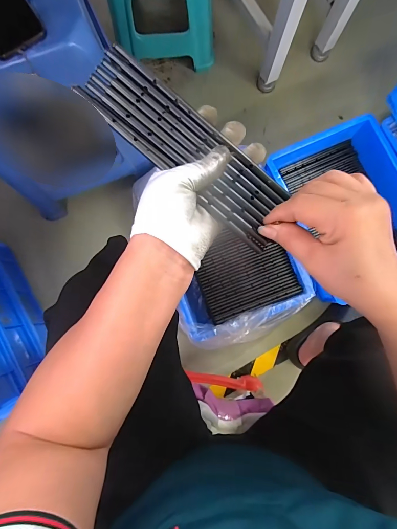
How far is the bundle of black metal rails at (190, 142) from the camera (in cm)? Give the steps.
Edge pixels: (85, 83), (267, 241)
Actual size ≈ 22.3 cm
Size in the image = sqrt((267 - 85)^2 + (241 - 83)^2) = 241 px
Focal length ≈ 290 px
Depth = focal length * actual size / size in the image = 290 * 22.3 / 241 = 26.8 cm
